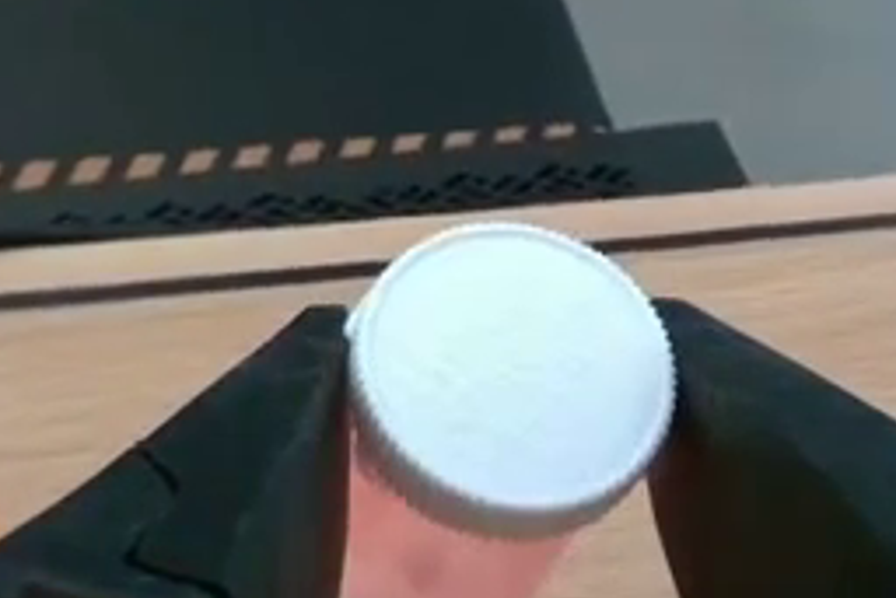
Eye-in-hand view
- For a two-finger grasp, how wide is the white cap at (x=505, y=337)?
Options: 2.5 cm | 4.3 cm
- 2.5 cm
